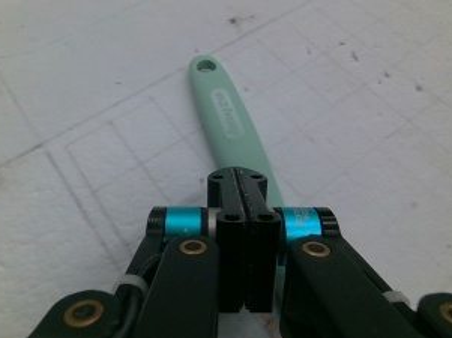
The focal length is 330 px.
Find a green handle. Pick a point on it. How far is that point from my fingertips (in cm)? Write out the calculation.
Where the fingertips would meet: at (230, 201), depth ≈ 11.4 cm
Green handle: at (227, 125), depth ≈ 12.5 cm
Forward = object depth - fingertip depth = 12.5 - 11.4 = 1.1 cm
Right of the fingertips ≈ 0.0 cm
Down from the fingertips ≈ -2.8 cm
Distance = √(forward² + right² + down²) = √(1.1² + 0.0² + (-2.8)²) = 3.0 cm
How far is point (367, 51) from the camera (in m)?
0.151
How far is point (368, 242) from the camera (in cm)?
10.9
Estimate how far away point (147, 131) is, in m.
0.128
